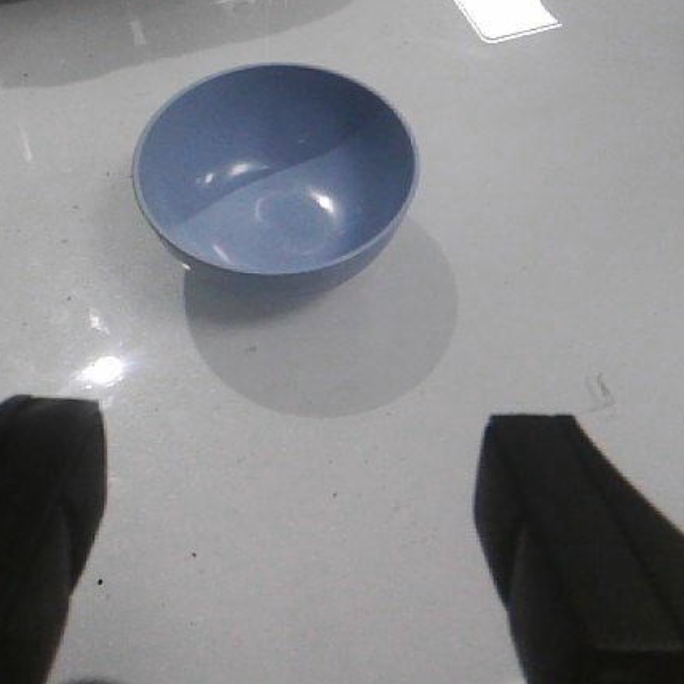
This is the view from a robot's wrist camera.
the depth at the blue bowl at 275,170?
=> The blue bowl at 275,170 sits about 43.1 cm away.
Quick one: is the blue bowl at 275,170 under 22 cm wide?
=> Yes.
